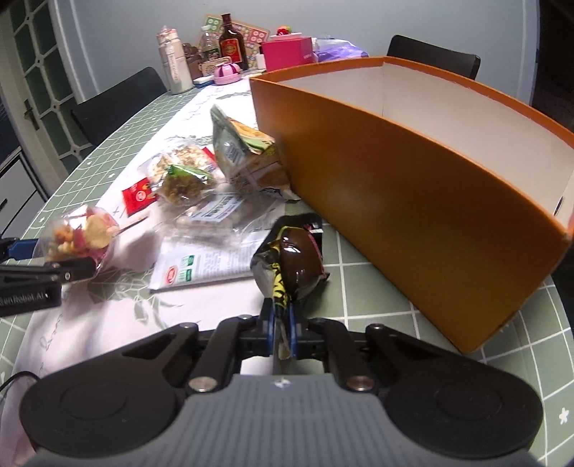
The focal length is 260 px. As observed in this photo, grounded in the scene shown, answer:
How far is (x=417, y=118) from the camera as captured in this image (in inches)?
12.19

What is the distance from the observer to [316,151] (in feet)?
0.658

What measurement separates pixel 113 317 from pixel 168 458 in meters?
0.210

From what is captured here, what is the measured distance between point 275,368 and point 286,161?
0.189m

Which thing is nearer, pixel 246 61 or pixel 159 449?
pixel 159 449

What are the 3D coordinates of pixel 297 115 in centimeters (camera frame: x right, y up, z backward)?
(1.2, 10.1, -19.7)

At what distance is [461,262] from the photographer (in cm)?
11.8

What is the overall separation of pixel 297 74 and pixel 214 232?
0.656 ft

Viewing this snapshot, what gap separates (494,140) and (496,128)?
0.016 metres

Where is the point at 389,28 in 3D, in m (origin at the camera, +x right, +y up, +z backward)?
(0.404, 0.811, -0.716)

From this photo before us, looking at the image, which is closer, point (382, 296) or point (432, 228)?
point (432, 228)

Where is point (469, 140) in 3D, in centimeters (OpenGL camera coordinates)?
(22.9, 12.5, -25.3)

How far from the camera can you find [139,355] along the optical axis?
6.7cm

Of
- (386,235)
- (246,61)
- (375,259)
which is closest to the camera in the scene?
(386,235)

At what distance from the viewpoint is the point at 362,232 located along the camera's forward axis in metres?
0.197

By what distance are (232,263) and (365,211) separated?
0.354 ft

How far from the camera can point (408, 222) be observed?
0.145 m

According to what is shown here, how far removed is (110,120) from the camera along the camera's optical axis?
659 mm

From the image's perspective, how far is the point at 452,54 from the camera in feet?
1.448

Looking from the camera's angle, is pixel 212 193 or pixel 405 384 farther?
pixel 212 193

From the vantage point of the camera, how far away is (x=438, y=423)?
39 millimetres

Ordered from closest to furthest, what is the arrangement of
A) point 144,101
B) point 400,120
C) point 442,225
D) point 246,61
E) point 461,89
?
1. point 442,225
2. point 461,89
3. point 400,120
4. point 144,101
5. point 246,61

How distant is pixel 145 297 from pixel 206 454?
20.3 cm
